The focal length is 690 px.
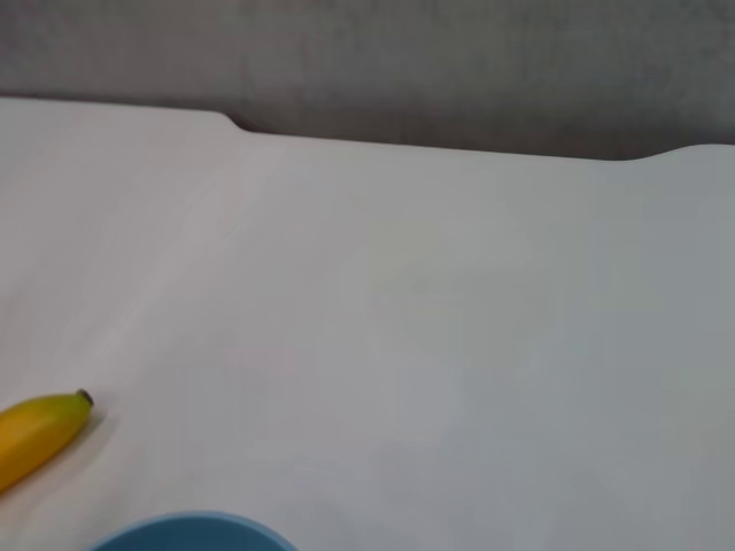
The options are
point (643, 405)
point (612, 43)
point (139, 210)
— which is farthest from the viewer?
point (139, 210)

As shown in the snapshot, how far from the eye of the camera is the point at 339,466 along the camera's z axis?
14.72 inches

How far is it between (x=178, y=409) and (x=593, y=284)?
0.26m

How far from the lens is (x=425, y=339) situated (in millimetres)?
418

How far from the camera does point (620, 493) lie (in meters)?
0.33

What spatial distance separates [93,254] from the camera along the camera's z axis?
544 millimetres

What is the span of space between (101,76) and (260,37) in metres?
0.20

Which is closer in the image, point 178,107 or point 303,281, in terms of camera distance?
point 303,281

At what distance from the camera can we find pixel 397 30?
1.631ft

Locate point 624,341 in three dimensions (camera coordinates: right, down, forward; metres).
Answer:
(0.137, 0.036, 0.387)

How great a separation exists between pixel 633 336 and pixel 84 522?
0.32 metres

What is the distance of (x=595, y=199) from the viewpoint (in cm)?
46.0

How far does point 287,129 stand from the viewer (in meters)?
0.63

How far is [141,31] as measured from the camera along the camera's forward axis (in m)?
0.59

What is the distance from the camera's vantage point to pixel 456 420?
378 mm

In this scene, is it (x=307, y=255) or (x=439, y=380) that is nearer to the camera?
(x=439, y=380)

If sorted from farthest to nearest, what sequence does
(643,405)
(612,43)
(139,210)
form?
(139,210)
(612,43)
(643,405)

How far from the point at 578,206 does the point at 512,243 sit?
0.05m

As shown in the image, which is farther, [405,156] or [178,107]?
[178,107]

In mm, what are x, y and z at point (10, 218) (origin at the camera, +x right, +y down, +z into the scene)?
(-313, -50, 603)

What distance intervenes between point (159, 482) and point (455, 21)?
0.35m

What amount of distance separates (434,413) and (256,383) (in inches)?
4.42

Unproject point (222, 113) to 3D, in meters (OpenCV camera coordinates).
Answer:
(-0.140, -0.151, 0.640)
